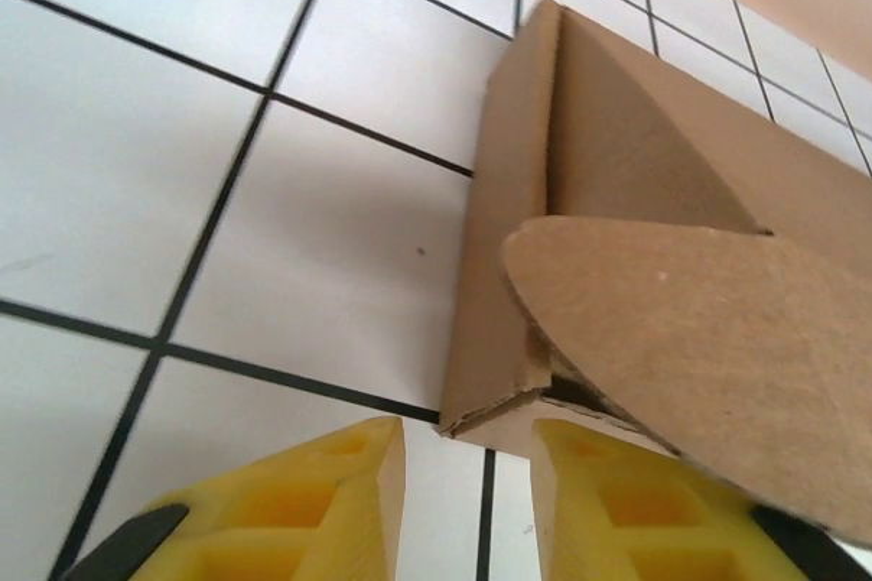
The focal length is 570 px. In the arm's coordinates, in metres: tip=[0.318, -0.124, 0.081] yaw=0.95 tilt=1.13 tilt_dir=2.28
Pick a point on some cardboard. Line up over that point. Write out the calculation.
Cardboard: at (598, 132)
Where the gripper would land: (467, 445)
Gap right in the picture ≈ 0.042 m
Gap up in the picture ≈ 0.090 m
Picture right, in the arm's axes = (cos(yaw), sin(yaw)) = (cos(0.95), sin(0.95)) = (0.582, 0.813)
Picture up, in the arm's axes = (-sin(yaw), cos(yaw)) = (-0.813, 0.582)
Move = gap right × picture right + gap up × picture up = 0.042 × (0.582, 0.813) + 0.090 × (-0.813, 0.582) = (-0.049, 0.087) m
Goal = tip + move = (0.318, -0.124) + (-0.049, 0.087) = (0.269, -0.037) m
Distance to move = √((-0.049)² + 0.087²) = 0.100 m
Lined up to begin with (within 0.02 m)? 0.100 ≥ 0.02, so no
